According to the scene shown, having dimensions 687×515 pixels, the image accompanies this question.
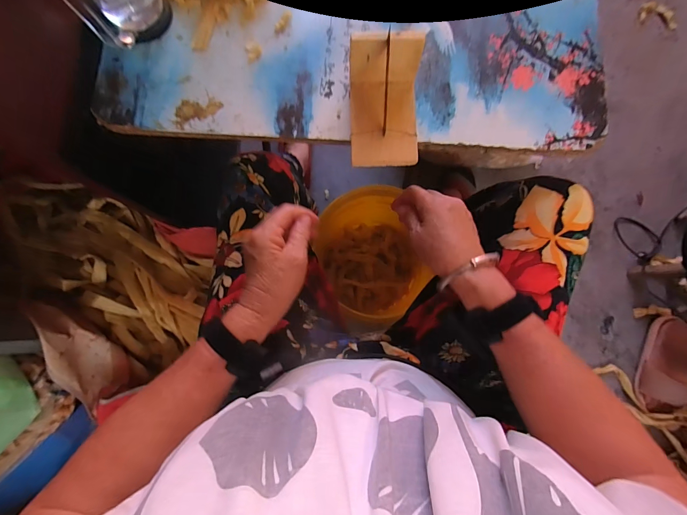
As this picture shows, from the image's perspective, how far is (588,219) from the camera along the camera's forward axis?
0.39 metres

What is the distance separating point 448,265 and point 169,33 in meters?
0.43

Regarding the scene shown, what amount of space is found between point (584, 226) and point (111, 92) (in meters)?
0.58

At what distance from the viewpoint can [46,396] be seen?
0.53 metres

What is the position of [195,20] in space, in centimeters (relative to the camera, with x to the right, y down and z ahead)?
(-18.3, -29.3, 40.6)

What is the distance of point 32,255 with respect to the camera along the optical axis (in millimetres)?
648

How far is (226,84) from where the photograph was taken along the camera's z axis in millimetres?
393

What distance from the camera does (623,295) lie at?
85.0cm

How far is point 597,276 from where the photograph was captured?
862 mm

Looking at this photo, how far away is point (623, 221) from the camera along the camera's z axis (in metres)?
0.88

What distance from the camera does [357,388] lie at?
296 millimetres

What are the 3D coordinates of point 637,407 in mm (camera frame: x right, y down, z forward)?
(700, 358, 785)

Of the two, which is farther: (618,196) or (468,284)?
(618,196)

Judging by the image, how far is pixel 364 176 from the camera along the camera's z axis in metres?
0.92

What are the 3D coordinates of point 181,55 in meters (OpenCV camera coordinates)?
(-0.197, -0.246, 0.402)

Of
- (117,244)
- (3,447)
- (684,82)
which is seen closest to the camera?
(3,447)

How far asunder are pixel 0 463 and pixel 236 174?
0.58 metres

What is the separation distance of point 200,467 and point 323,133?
0.34 meters

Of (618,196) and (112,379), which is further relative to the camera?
(618,196)

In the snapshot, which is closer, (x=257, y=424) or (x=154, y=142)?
(x=257, y=424)

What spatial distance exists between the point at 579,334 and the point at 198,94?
0.97m

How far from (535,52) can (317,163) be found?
0.59 metres

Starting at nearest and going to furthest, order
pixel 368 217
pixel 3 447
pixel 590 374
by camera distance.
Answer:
pixel 590 374 → pixel 3 447 → pixel 368 217
